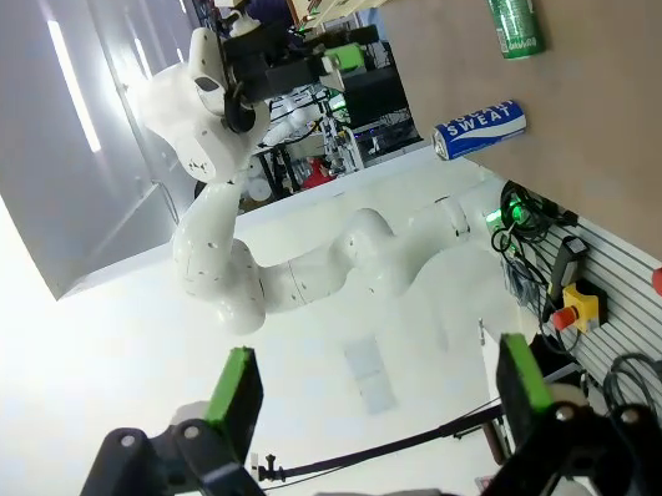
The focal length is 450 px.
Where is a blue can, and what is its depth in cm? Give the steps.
Pixel: (478, 128)
Opposite edges: (473, 113), (485, 147)
Size in the image = sqrt((485 - 473)^2 + (147 - 113)^2) = 36 px
Physical size: about 5.1 cm
Depth = focal length * physical size / size in the image = 450 * 5.1 / 36 = 63.8 cm
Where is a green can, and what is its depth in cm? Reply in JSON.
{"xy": [510, 1], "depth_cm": 45.4}
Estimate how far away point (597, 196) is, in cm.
48.9
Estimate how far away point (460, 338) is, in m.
2.357
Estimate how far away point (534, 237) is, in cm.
90.2
